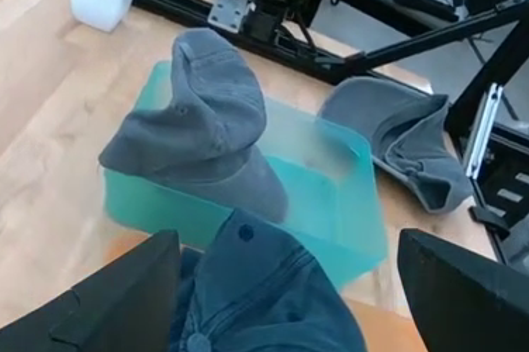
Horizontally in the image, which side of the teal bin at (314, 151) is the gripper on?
left

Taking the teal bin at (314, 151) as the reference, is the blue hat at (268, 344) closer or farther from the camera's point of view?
closer

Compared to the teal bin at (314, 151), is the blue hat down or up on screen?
down

